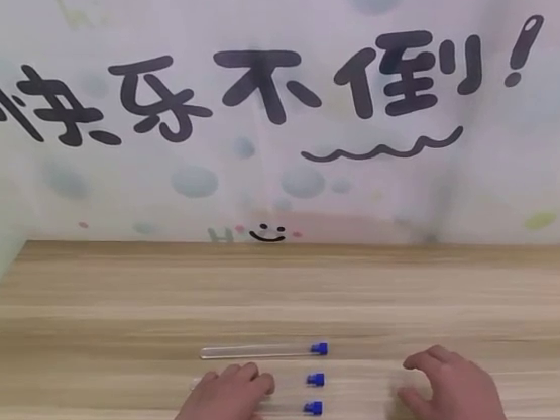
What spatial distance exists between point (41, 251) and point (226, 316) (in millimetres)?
332

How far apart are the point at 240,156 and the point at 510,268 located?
0.44 m

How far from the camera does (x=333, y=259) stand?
0.73 meters

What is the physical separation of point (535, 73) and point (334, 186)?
28.5cm

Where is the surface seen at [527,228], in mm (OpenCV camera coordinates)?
(375, 30, 686)

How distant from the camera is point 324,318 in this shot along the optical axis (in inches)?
25.19

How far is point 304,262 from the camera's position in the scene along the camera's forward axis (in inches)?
28.52

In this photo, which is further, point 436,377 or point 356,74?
point 356,74

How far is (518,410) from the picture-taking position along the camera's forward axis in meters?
0.52

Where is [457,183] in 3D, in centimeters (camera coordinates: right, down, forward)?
(24.1, -4.0, 63.2)

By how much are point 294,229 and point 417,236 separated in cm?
19.2

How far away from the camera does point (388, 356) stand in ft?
1.94

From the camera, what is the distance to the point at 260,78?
540 mm

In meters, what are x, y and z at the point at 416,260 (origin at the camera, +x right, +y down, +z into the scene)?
(0.209, 0.085, 0.714)

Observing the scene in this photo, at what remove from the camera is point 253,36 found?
1.661 feet

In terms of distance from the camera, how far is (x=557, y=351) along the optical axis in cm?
57.9

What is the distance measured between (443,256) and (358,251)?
0.13m

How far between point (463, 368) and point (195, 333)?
1.140 ft

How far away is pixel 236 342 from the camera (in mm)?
624
